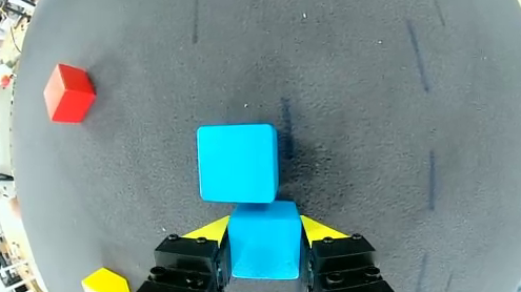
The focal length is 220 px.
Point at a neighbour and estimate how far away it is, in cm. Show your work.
Position in the image: (236, 163)
Edges: (198, 166), (277, 162)
Span in pixels = √((277 - 198)² + (166 - 162)²) = 79 px
Physical span ≈ 3.1 cm
Distance from the camera = focal length × physical span / span in pixels = 220 × 3.1 / 79 = 8.6 cm
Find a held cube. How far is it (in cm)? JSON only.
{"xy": [264, 241], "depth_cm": 8.4}
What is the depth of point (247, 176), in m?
0.08
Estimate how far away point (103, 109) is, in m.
0.12
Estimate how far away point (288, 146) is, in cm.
11.1
